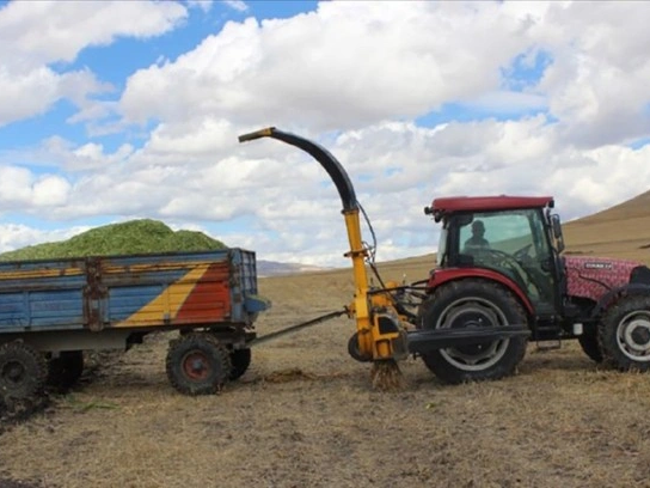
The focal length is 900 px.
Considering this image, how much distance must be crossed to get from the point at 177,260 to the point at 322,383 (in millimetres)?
2357

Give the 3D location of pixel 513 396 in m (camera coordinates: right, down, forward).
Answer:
(1.92, 1.55, 9.19)

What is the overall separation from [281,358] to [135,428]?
572 cm

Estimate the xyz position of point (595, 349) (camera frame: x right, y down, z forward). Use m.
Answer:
(3.41, 1.33, 11.37)

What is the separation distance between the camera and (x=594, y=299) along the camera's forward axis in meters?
10.8

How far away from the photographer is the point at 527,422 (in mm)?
7910

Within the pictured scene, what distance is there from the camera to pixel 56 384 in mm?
12087

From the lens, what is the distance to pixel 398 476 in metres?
6.60

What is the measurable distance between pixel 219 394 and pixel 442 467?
463 centimetres

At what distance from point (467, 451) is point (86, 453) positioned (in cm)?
331

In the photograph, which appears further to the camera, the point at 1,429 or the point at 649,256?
the point at 649,256

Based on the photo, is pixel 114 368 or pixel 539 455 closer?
pixel 539 455

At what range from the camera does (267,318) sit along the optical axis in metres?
23.8

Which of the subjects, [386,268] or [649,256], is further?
[386,268]

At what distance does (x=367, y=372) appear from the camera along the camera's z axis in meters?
12.0

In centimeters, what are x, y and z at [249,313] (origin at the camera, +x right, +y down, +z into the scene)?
(-95, 88, 1125)

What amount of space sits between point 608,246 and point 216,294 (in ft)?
138

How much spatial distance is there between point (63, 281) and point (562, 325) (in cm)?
605

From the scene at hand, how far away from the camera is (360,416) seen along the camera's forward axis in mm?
8801

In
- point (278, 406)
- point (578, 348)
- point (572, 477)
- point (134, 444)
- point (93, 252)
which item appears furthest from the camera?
point (93, 252)

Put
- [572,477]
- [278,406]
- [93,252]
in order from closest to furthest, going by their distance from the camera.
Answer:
1. [572,477]
2. [278,406]
3. [93,252]

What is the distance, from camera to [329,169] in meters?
11.0

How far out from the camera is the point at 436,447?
728 centimetres
